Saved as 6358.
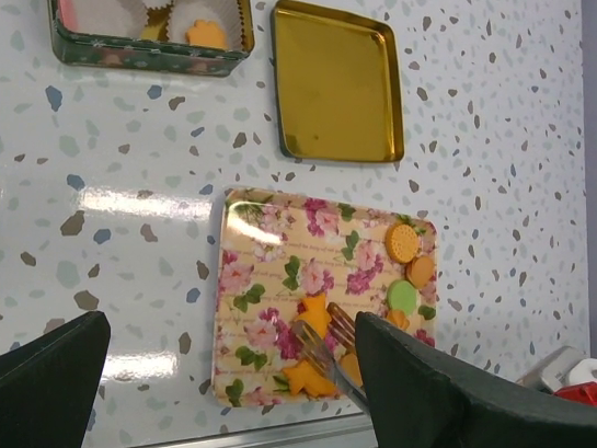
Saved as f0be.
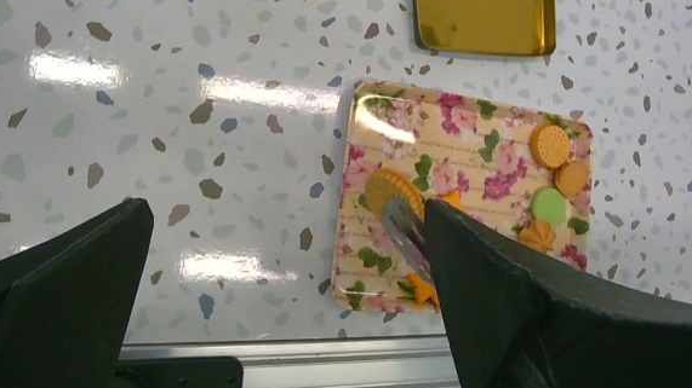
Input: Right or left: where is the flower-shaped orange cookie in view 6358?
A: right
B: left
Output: B
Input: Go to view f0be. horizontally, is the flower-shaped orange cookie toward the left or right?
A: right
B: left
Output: A
